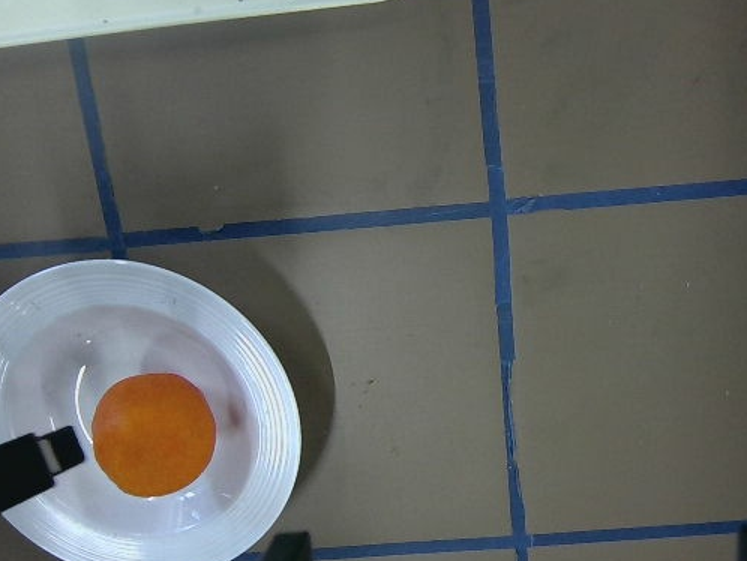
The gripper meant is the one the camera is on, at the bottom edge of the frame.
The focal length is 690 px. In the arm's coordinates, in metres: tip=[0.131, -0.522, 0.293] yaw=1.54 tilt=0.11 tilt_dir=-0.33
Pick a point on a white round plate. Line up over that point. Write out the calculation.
White round plate: at (83, 326)
Where the gripper would land: (502, 293)
Offset right in the picture ≈ -0.267 m
Offset up in the picture ≈ -0.015 m
Picture right, in the arm's axes = (cos(yaw), sin(yaw)) = (cos(1.54), sin(1.54)) = (0.031, 1.000)
Picture up, in the arm's axes = (-sin(yaw), cos(yaw)) = (-1.000, 0.031)
Move = offset right × picture right + offset up × picture up = -0.267 × (0.031, 1.000) + (-0.015) × (-1.000, 0.031) = (0.007, -0.267) m
New position = tip + move = (0.131, -0.522) + (0.007, -0.267) = (0.138, -0.789) m
Distance to move = √(0.007² + (-0.267)²) = 0.267 m
Lined up before moving (within 0.02 m)? 0.267 ≥ 0.02, so no
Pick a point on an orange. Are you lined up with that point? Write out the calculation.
Orange: at (153, 426)
Where the gripper would land: (502, 293)
Offset right in the picture ≈ -0.215 m
Offset up in the picture ≈ -0.073 m
Picture right, in the arm's axes = (cos(yaw), sin(yaw)) = (cos(1.54), sin(1.54)) = (0.031, 1.000)
Picture up, in the arm's axes = (-sin(yaw), cos(yaw)) = (-1.000, 0.031)
Move = offset right × picture right + offset up × picture up = -0.215 × (0.031, 1.000) + (-0.073) × (-1.000, 0.031) = (0.066, -0.217) m
New position = tip + move = (0.131, -0.522) + (0.066, -0.217) = (0.197, -0.739) m
Distance to move = √(0.066² + (-0.217)²) = 0.227 m
Lined up (within 0.02 m)? 0.227 ≥ 0.02, so no
